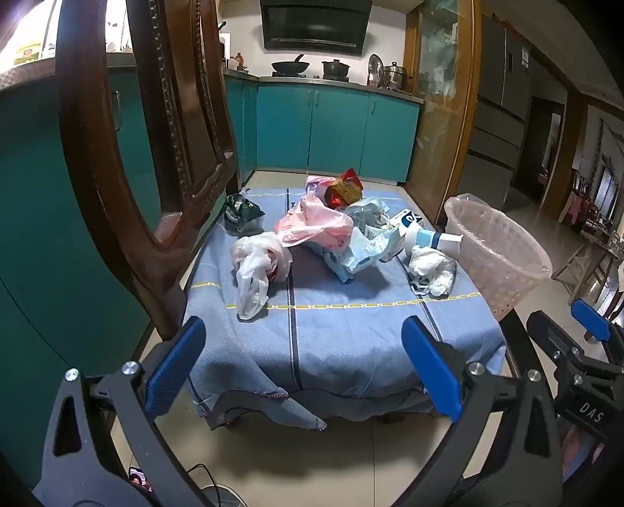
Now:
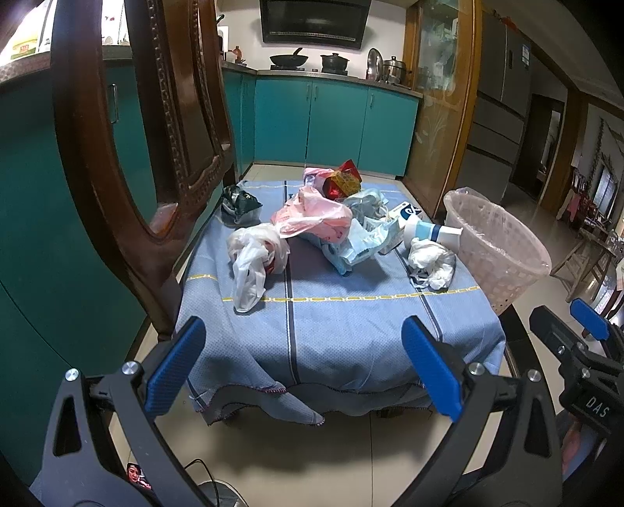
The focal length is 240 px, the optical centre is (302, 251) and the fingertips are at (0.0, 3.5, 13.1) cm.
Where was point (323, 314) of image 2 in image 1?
[325, 321]
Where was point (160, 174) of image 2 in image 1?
[164, 183]
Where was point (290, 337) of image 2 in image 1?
[293, 343]
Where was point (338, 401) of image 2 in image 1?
[340, 407]
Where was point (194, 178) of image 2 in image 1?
[197, 186]
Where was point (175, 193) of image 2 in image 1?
[179, 202]
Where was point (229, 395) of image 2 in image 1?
[232, 400]
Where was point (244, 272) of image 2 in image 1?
[247, 280]
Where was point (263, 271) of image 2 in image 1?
[266, 280]
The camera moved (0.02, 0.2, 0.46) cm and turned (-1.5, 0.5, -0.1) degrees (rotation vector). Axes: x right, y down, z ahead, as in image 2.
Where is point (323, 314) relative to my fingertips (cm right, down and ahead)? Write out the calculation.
Match in image 1: (325, 321)
Lens distortion: small
Without the rotation = (325, 321) rotated by (1.5, -0.5, 0.1) degrees = (323, 314)
Disparity in x = 323 − 323 = 0 px, too small to triangulate
Depth by eye ≈ 25.2 cm
Right of the camera = (x − centre x) × depth / focal length = (323 − 302) × 25.2 / 240 = 2.2 cm
Down from the camera = (y − centre y) × depth / focal length = (314 − 251) × 25.2 / 240 = 6.6 cm
From the fingertips = (right, down, depth) − fingertips = (2.2, 6.6, 25.2) − (0.0, 3.5, 13.1) = (2.2, 3.1, 12.1) cm
If I closed now, would that point be between the fingertips? no
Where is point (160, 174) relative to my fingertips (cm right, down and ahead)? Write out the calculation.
Match in image 1: (164, 183)
Lens distortion: too large to triangulate
Depth by eye ≈ 21.5 cm
Right of the camera ≈ -15.3 cm
Down from the camera ≈ -8.3 cm
From the fingertips = (right, down, depth) − fingertips = (-15.3, -8.3, 21.5) − (0.0, 3.5, 13.1) = (-15.3, -11.8, 8.4) cm
If I closed now, would that point be between the fingertips? no
